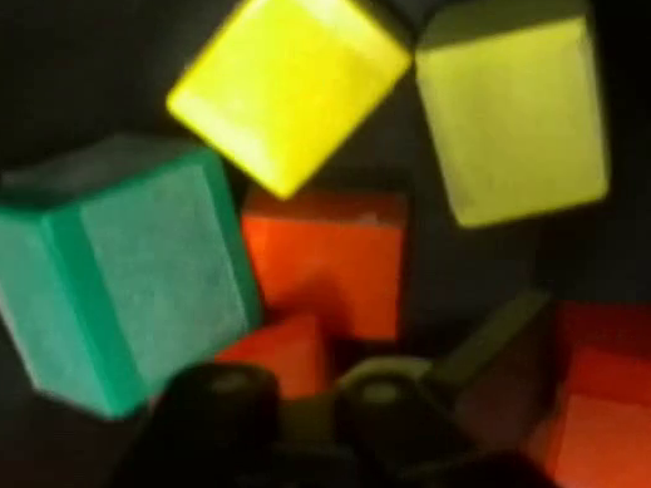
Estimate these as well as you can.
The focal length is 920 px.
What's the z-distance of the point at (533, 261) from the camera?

0.197m

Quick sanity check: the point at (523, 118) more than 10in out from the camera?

No

